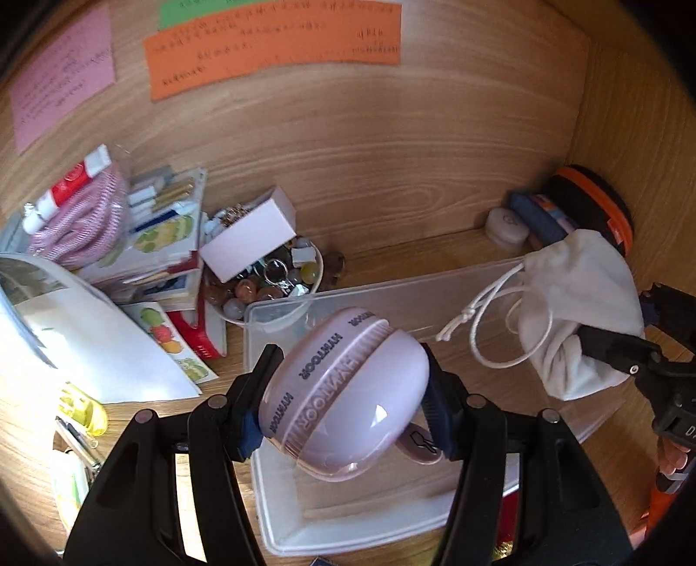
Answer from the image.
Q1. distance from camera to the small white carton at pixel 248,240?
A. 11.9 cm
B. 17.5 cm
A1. B.

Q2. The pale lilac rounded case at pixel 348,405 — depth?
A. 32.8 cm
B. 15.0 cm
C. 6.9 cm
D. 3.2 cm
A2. C.

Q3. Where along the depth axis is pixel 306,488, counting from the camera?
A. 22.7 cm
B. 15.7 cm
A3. B.

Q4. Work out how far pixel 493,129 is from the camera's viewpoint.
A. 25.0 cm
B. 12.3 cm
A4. A.

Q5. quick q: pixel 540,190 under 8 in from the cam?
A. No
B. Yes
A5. A.

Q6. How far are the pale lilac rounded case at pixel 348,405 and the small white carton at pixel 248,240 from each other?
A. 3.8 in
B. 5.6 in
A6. B.

